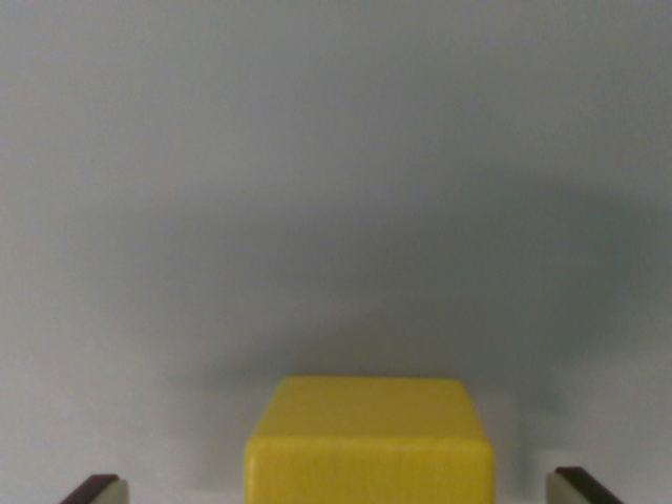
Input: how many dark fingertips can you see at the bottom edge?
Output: There are two dark fingertips visible.
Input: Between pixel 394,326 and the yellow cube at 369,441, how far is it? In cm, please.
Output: 4.2 centimetres
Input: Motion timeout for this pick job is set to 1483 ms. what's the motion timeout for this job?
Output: 1483 ms
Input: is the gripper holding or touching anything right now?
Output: nothing, there's a gap each side
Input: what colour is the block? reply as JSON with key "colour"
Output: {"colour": "yellow"}
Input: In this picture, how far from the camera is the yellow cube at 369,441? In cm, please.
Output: 11.5 centimetres
